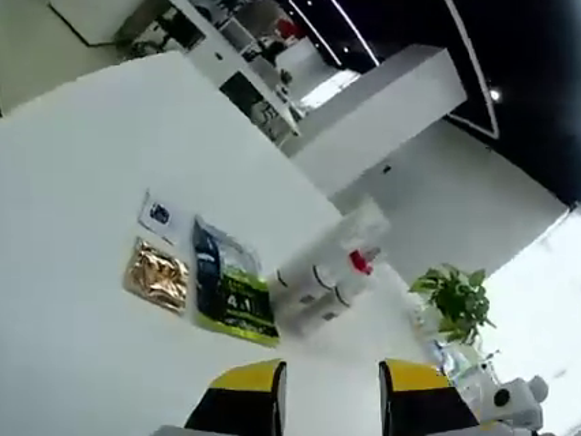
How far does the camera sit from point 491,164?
2675mm

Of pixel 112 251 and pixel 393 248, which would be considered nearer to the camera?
pixel 112 251

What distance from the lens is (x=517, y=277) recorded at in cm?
193.5

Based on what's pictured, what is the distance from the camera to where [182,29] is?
2.403 m

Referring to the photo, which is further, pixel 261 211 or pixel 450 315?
pixel 450 315

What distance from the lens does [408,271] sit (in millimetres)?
2700

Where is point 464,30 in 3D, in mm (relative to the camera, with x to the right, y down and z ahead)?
(1511, -1773, 1874)

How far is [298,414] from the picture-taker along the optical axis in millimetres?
253

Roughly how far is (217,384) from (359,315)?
583 mm

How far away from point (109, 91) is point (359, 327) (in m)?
0.634

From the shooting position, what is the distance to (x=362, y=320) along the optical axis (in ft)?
1.978

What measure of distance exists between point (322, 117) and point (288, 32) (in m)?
3.303

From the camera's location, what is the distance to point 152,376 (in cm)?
17.0

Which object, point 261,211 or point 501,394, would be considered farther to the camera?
point 261,211

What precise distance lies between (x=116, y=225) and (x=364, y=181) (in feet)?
12.267

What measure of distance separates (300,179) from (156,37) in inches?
113.79

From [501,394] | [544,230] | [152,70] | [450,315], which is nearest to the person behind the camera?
[501,394]

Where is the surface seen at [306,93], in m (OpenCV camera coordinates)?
(0.238, -2.318, 5.010)

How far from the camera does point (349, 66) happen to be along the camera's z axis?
5.011 metres

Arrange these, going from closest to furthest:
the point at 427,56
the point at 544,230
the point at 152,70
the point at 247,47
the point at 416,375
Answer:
the point at 416,375 < the point at 152,70 < the point at 544,230 < the point at 427,56 < the point at 247,47

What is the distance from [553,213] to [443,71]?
6.015 ft

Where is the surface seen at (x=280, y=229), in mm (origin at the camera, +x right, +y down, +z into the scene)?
(-20, 23, 575)

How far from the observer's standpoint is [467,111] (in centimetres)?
304.4
